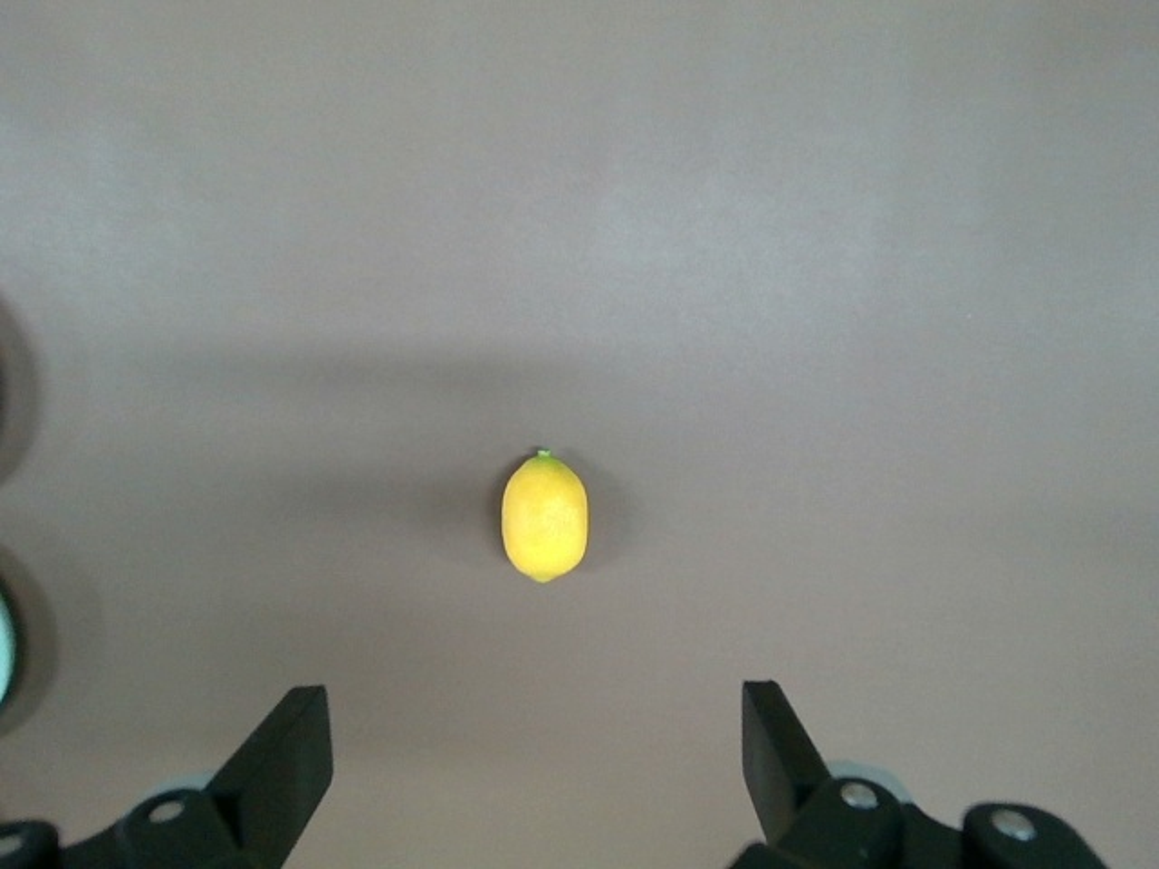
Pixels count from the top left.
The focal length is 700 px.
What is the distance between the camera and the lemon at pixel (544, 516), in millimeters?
469 millimeters
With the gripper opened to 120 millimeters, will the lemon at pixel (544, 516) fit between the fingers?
yes
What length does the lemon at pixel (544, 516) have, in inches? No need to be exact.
4 inches
